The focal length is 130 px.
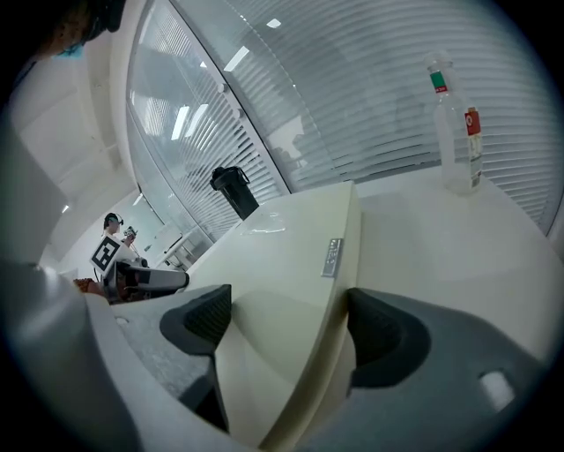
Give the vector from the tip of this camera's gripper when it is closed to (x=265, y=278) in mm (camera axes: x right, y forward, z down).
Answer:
(-6, -10, -10)

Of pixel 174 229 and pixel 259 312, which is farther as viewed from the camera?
pixel 174 229

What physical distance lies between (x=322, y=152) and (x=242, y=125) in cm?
26.5

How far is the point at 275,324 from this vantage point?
2.56 inches

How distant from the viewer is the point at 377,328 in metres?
0.045

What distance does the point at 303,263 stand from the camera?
0.092 metres

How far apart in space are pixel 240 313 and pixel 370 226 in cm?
20.5

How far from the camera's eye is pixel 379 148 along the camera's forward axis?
0.813 feet

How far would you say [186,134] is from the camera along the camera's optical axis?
0.493 meters

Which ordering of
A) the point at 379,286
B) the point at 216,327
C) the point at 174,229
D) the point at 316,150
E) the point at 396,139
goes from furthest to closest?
the point at 174,229 > the point at 316,150 > the point at 396,139 > the point at 379,286 > the point at 216,327

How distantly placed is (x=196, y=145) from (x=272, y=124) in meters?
0.428

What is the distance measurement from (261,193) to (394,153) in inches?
17.74

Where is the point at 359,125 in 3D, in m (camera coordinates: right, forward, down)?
(0.177, 0.239, -0.218)

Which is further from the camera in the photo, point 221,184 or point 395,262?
point 221,184

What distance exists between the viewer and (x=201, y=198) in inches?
31.03

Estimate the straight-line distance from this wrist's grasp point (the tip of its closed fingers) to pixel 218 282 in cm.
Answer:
5.3

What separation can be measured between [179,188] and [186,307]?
116.8 centimetres

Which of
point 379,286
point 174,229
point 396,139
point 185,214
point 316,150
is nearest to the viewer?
point 379,286

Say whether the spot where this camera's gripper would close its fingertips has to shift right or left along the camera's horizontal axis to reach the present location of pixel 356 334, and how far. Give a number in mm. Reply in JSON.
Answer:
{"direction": "right", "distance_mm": 51}

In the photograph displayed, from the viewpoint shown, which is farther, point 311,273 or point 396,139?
point 396,139

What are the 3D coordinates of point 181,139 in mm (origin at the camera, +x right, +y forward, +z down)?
(-530, 528, -431)

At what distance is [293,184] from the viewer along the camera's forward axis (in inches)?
16.74

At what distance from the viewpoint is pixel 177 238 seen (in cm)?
142.3

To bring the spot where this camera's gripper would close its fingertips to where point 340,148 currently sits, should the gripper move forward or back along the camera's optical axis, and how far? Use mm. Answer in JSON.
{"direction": "forward", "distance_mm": 188}

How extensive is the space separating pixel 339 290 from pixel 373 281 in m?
0.084

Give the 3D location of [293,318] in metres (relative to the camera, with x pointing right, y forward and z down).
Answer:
(0.006, 0.064, 0.053)

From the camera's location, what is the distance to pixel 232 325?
0.074 metres
